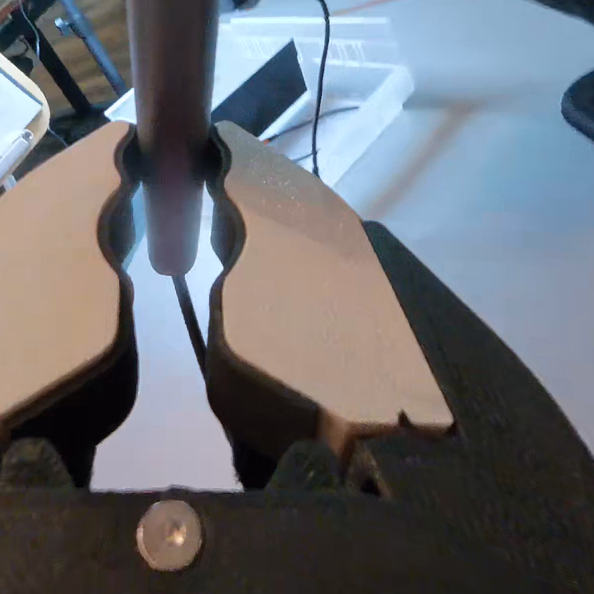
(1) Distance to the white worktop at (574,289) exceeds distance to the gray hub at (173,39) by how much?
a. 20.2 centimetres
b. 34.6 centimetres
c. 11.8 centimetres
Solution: b.
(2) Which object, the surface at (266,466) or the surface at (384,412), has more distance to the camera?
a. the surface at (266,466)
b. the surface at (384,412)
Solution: a.
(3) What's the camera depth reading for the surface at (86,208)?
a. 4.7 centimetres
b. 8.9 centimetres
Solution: b.
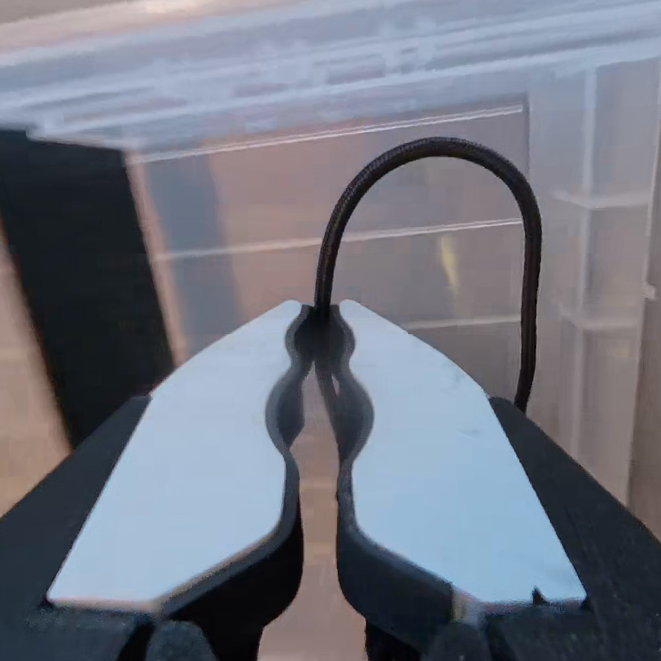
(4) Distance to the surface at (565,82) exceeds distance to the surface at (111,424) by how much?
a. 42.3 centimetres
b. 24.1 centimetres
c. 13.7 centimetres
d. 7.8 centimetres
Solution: d.
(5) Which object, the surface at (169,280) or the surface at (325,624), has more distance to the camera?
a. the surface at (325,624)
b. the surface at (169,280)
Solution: a.
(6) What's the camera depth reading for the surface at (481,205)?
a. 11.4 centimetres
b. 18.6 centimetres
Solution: b.
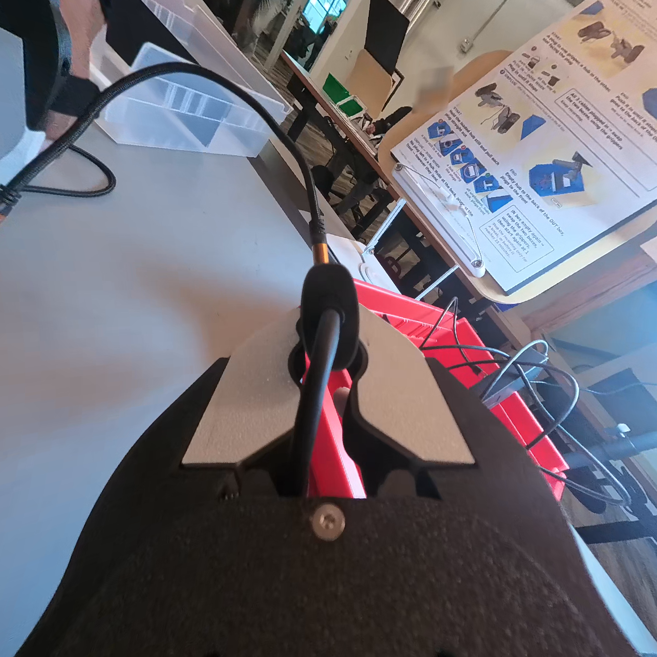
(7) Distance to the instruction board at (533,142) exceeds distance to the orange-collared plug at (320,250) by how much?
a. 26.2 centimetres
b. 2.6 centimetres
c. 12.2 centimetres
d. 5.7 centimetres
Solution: a.
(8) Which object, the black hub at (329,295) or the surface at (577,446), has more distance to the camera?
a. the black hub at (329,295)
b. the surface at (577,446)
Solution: b.
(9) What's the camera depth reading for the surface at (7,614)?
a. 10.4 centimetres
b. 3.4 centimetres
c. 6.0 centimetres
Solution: a.
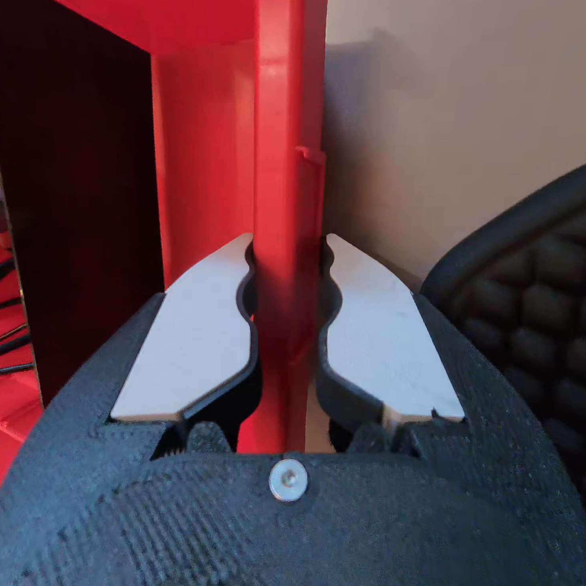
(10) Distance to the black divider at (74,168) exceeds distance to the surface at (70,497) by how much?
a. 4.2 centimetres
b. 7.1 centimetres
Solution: b.
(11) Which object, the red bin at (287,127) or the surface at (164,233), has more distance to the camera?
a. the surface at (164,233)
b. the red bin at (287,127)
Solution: a.
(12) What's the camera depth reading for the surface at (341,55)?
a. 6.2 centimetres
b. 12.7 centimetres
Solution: b.
